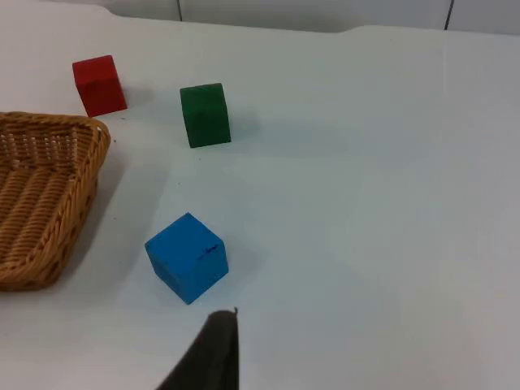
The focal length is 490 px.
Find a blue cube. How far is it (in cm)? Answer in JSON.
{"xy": [188, 256], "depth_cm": 41.4}
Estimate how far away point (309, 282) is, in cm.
45.0
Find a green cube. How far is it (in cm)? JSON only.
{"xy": [205, 115], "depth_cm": 53.9}
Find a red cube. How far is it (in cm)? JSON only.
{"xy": [100, 84], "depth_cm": 58.5}
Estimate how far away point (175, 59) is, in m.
0.69
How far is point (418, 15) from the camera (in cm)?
70.7
